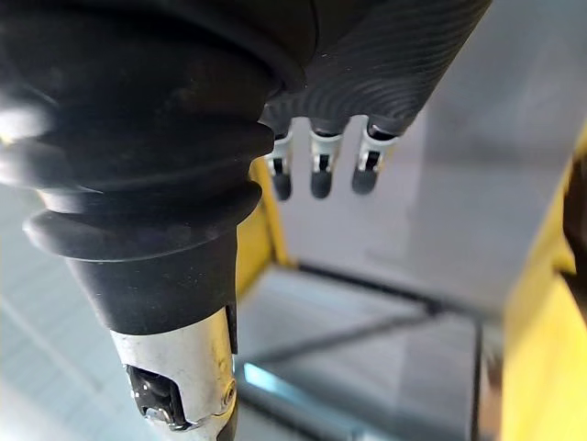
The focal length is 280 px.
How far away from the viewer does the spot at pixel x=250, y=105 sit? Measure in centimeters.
Around 6 cm
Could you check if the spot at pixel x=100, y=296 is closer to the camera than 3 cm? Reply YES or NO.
NO
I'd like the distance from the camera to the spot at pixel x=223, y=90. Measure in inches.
Around 2 in
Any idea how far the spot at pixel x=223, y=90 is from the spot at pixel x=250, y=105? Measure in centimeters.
Around 1 cm
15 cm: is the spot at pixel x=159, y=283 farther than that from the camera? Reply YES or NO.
NO
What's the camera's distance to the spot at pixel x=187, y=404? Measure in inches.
Around 3 in
